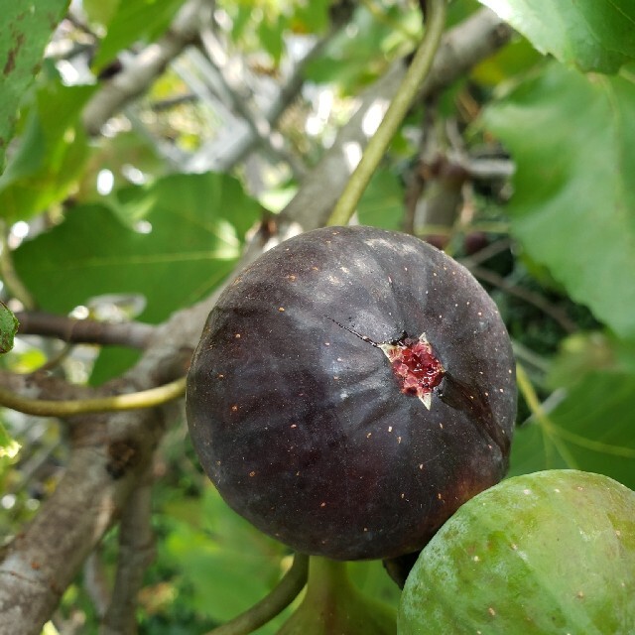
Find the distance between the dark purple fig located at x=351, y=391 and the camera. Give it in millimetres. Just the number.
184
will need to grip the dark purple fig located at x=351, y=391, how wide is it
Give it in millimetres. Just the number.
53
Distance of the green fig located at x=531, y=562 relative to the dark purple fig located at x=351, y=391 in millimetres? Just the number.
38
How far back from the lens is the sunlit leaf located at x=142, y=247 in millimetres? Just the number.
323
